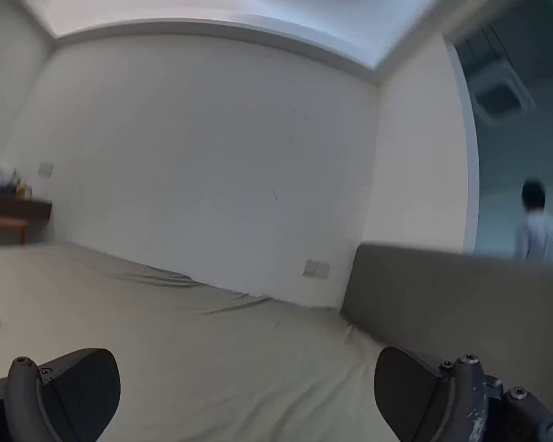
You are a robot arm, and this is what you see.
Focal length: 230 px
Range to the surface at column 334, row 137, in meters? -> about 1.582 m
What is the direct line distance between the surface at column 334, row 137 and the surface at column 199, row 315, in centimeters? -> about 144.9 cm
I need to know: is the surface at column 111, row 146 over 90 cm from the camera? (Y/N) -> Y
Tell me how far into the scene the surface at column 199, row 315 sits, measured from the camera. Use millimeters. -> about 826 mm
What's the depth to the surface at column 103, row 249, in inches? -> about 47.9 in
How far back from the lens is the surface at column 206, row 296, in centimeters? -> about 110.1 cm
